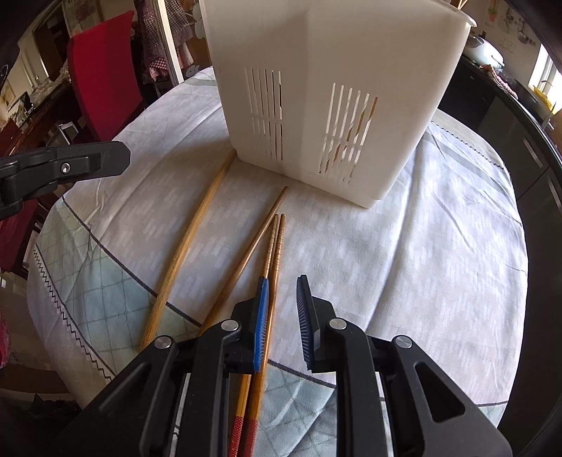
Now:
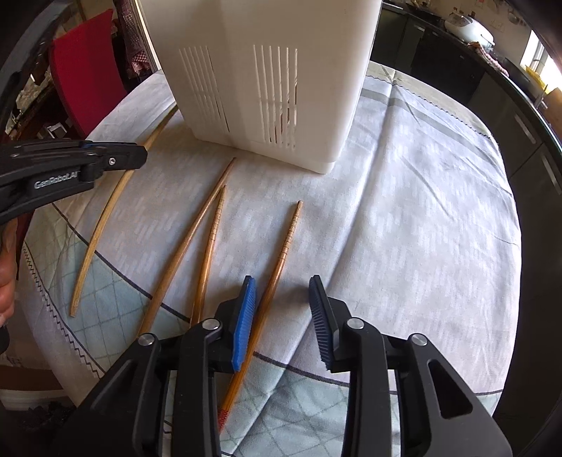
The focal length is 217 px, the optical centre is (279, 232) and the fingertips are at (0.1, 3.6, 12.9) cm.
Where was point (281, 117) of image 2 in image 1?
[336, 153]
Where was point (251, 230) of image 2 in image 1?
[305, 261]
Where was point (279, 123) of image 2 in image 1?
[332, 158]
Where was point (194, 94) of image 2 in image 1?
[251, 116]
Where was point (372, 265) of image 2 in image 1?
[410, 295]
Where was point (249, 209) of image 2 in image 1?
[302, 240]
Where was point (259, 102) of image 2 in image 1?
[324, 137]
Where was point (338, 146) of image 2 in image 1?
[389, 185]
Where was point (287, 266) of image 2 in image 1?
[339, 296]
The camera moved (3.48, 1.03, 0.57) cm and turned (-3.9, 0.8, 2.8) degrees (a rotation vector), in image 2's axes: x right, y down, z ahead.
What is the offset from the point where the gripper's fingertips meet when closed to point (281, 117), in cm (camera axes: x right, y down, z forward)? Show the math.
Match in image 1: (336, 153)
Lens distortion: too large to triangulate
Depth by eye ≈ 12.0 cm
Right of the camera ≈ 0.2 cm
Down from the camera ≈ -7.0 cm
Offset = (right, down, depth) - fingertips = (0.2, -7.0, 12.0) - (0.1, 3.6, 12.9) = (0.1, -10.6, -0.9) cm
Between the fingers? no
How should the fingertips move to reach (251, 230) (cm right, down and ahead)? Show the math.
Match in image 1: (305, 261)
Lens distortion: small
Corrected for the turn = (305, 261) rotated by (3.9, -0.8, -2.8) degrees = (303, 245)
Shift in x = 303 - 251 = 52 px
Pixels from centre = 303 - 279 = 24 px
Depth = (focal length · move right - pixels from centre · move ahead) / shift = (217 · 3.48 - 24 · 0.57) / 52 = (755.16 - 13.68) / 52 = 741.48 / 52 = 14.3 cm
Right of the camera = (x - centre x) · depth / focal length = (251 - 279) · 14.3 / 217 = -1.8 cm
Down from the camera = (y - centre y) · depth / focal length = (230 - 232) · 14.3 / 217 = -0.1 cm
Offset = (right, down, depth) - fingertips = (-1.8, -0.1, 14.3) - (0.1, 3.6, 12.9) = (-1.9, -3.7, 1.4) cm
Between the fingers? no
